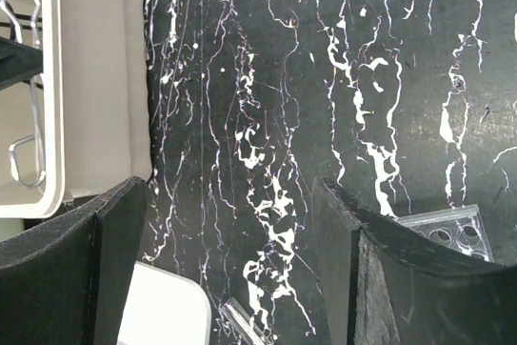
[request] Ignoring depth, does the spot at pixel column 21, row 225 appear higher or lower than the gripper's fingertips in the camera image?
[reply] lower
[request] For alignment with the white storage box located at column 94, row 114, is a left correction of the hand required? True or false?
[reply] true
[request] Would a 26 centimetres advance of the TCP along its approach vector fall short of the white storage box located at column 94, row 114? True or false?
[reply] false
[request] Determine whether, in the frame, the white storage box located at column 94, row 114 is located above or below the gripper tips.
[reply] above
